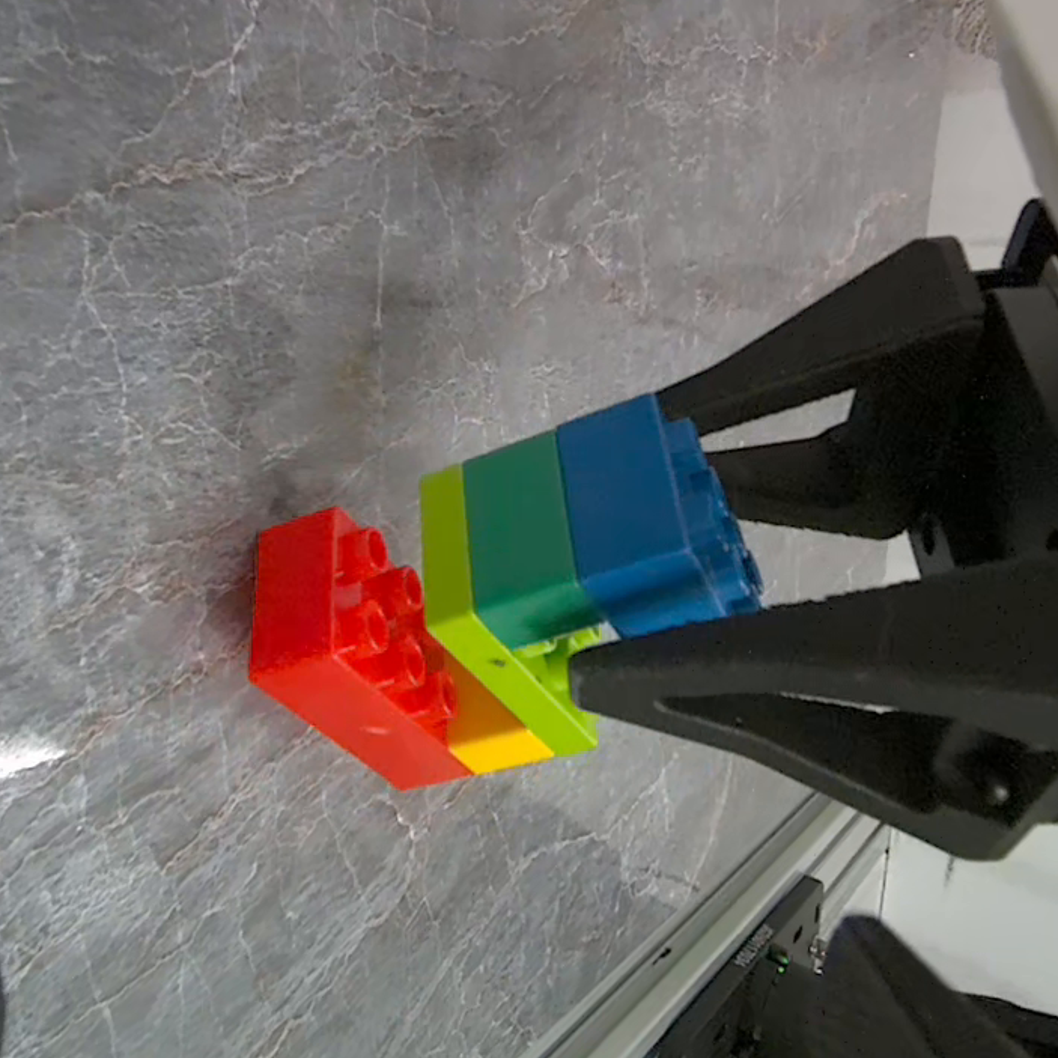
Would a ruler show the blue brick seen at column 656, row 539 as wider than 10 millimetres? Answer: yes
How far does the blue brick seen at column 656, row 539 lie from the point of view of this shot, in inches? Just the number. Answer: 6.7
